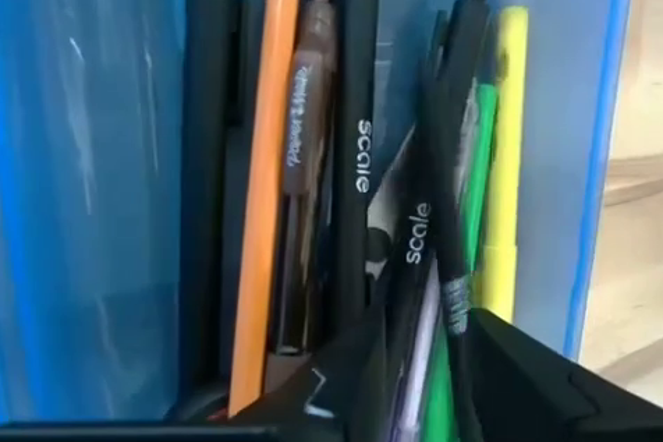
### Work out how much the end effector should move sideways and vertically to point at the slanting black pen at pixel (361, 20). [inches]
Left by 0.7 inches / up by 2.8 inches.

### Estimate the sideways and vertical offset of the yellow pen at pixel (500, 230) from the gripper's line of sight. [inches]
Right by 1.1 inches / up by 0.4 inches.

### What's the left-right, up-down, front-back correction to get the jaws on the brown pen at pixel (295, 297), in inches?
Left by 1.4 inches / up by 0.0 inches / forward by 0.6 inches.

### Shift needed to aim at the orange pencil, excluding any forward motion, in inches?
Left by 1.5 inches / up by 2.9 inches.

### Give the along-axis distance from the fingertip plane to the orange pencil. [inches]
1.2 inches.

